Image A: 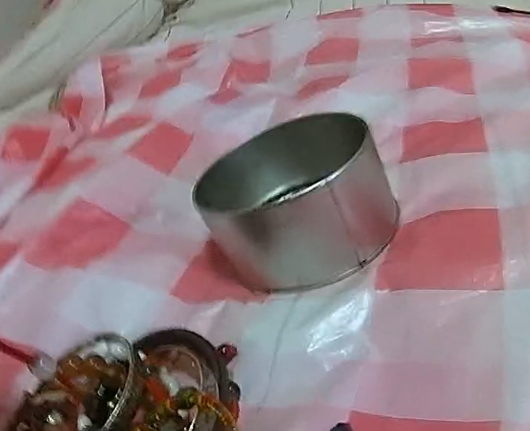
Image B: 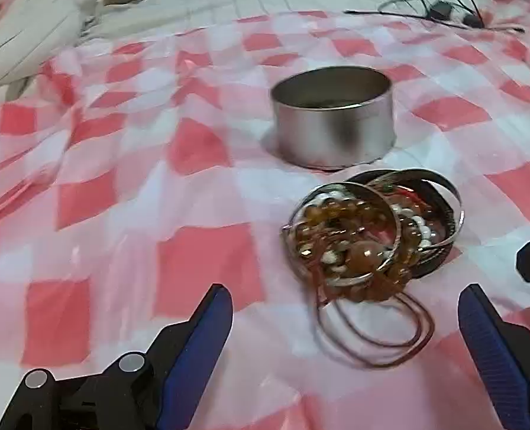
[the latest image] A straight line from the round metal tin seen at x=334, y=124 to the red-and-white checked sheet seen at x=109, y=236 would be 0.165 m long.
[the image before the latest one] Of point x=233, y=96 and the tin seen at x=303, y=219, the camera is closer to the tin seen at x=303, y=219.
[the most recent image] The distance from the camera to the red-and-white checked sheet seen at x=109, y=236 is 0.207 m.
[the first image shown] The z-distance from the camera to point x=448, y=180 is 0.238 m.
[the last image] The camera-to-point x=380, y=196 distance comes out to 0.199 m.
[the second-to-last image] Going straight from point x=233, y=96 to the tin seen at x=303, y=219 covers 0.279 m.
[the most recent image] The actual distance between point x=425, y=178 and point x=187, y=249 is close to 0.147 m.
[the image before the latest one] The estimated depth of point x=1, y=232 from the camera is 0.347 m.
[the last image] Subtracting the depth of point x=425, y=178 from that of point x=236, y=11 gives 0.497 m.
